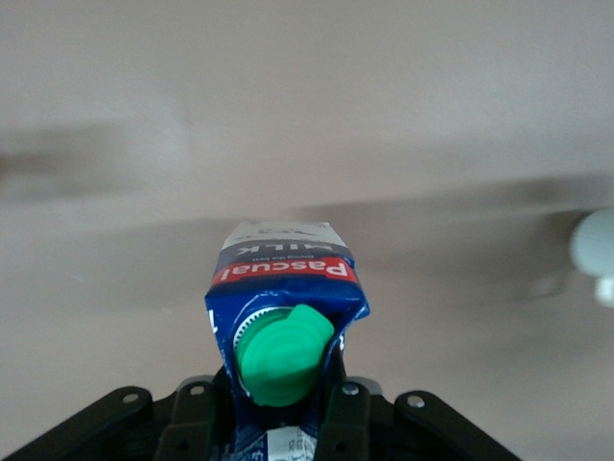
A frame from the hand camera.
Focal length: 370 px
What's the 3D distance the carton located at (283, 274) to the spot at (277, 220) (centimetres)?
approx. 28.4 centimetres

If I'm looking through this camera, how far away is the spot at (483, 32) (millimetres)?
approx. 390 millimetres

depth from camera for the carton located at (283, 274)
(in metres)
approx. 0.142 metres

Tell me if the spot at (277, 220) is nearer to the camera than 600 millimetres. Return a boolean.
true

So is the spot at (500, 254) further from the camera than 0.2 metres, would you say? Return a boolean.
true

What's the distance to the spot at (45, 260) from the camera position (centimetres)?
approx. 42.2 centimetres

